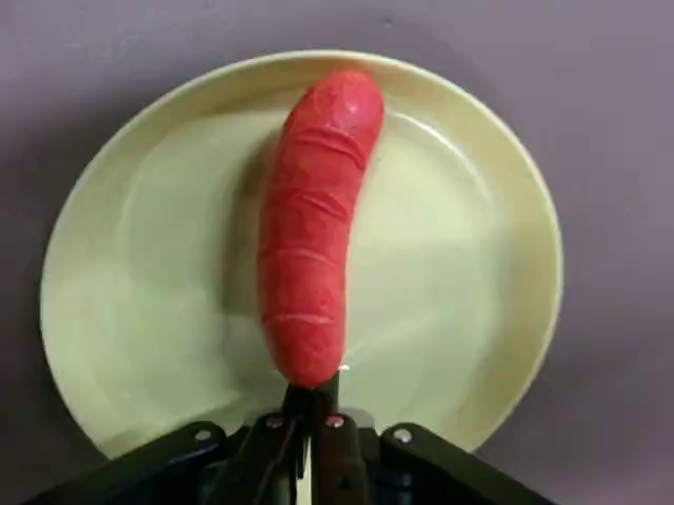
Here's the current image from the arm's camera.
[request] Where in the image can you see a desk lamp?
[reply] Not in the image.
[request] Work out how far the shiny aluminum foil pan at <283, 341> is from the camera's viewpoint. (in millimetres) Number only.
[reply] Shiny aluminum foil pan not found.
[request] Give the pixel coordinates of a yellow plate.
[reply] <442, 305>
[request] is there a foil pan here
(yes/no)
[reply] No.
